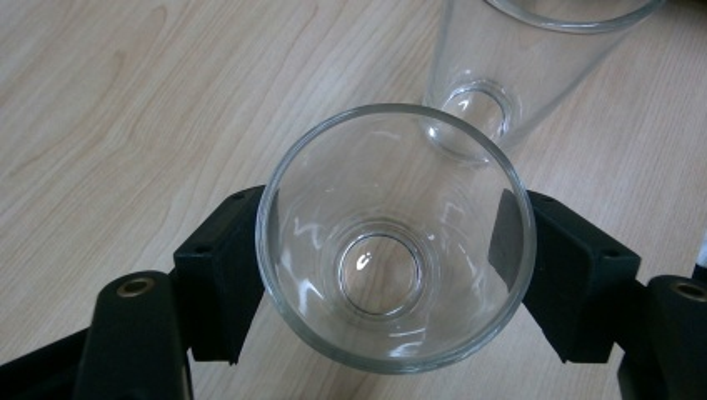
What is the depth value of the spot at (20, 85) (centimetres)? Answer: 22.9
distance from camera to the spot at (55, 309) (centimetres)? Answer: 18.7
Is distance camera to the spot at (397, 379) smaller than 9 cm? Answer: No.
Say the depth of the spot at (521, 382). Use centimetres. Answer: 16.9
